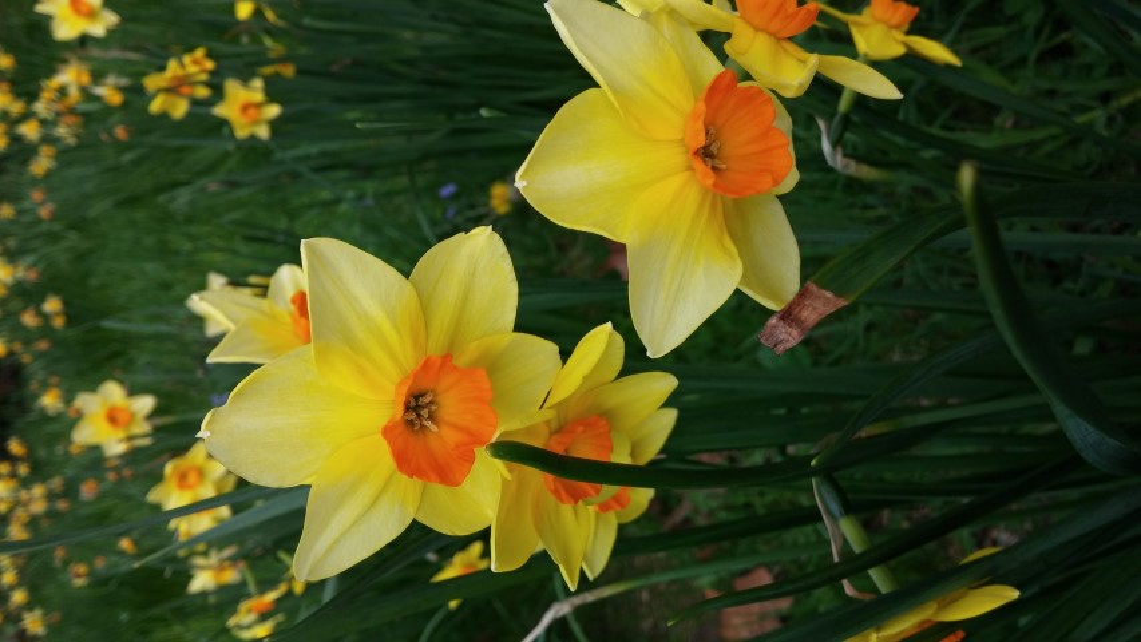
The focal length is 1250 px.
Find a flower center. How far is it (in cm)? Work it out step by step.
Position in the image: (440, 420)
Edge pixels: (422, 479), (456, 365)
Apparent span = √((456 - 422)² + (479 - 365)²) = 119 px
Real span ≈ 2.7 cm
Distance = focal length × real span / apparent span = 1250 × 2.7 / 119 = 28.4 cm
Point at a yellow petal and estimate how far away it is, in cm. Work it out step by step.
Position in the image: (678, 262)
Edge pixels: (665, 353), (690, 173)
Apparent span = √((690 - 665)² + (353 - 173)²) = 182 px
Real span ≈ 4.1 cm
Distance = focal length × real span / apparent span = 1250 × 4.1 / 182 = 28.2 cm
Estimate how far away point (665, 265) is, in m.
0.282
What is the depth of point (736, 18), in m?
0.291
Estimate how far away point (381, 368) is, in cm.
29.5
